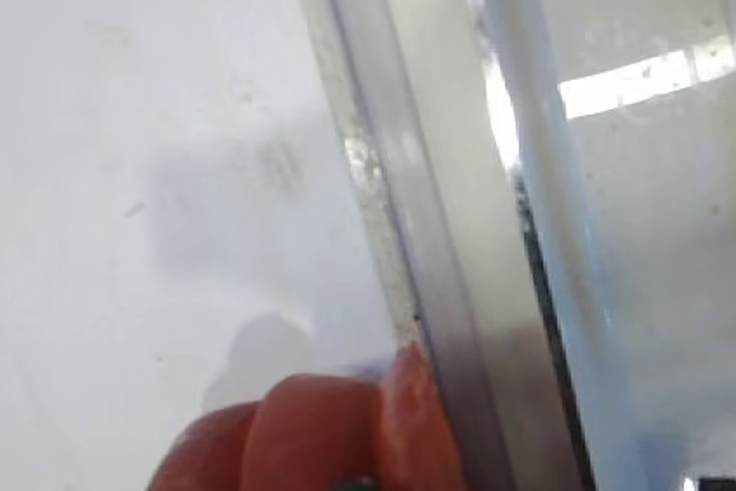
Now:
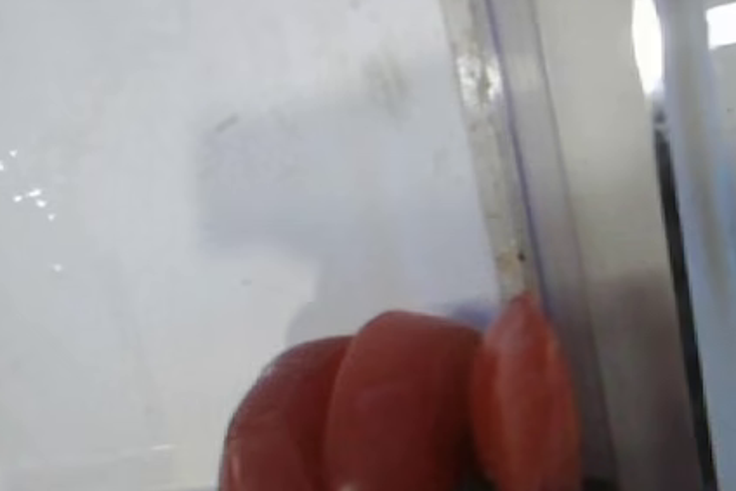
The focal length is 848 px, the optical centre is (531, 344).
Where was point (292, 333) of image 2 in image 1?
[205, 405]
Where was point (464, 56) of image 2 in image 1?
[351, 140]
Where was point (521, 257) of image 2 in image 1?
[416, 317]
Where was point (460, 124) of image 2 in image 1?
[352, 200]
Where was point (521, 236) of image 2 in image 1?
[412, 298]
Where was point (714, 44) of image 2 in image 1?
[570, 115]
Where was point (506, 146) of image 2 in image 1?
[394, 218]
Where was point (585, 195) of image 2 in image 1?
[470, 257]
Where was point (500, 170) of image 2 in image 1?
[391, 240]
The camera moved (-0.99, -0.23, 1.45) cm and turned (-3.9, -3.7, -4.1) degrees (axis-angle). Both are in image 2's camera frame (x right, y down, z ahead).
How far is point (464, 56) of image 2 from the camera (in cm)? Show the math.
In image 1: (351, 140)
Lens distortion: small
Without the rotation = (351, 140) rotated by (3.9, 3.7, 4.1) degrees = (422, 70)
Disparity in x = 422 - 464 = -42 px
Pixels from centre = 422 - 531 = -109 px
Depth = (focal length * move right - pixels from centre * move ahead) / disparity = (848 * (-0.99) - (-109) * 1.45) / (-42) = (-839.52 - (-158.05)) / (-42) = -681.47 / (-42) = 16.2 cm
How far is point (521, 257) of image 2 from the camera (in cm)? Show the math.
In image 1: (416, 317)
Lens distortion: small
Without the rotation = (416, 317) rotated by (3.9, 3.7, 4.1) degrees = (475, 253)
Disparity in x = 475 - 521 = -46 px
Pixels from centre = 475 - 531 = -56 px
Depth = (focal length * move right - pixels from centre * move ahead) / disparity = (848 * (-0.99) - (-56) * 1.45) / (-46) = (-839.52 - (-81.2)) / (-46) = -758.32 / (-46) = 16.5 cm
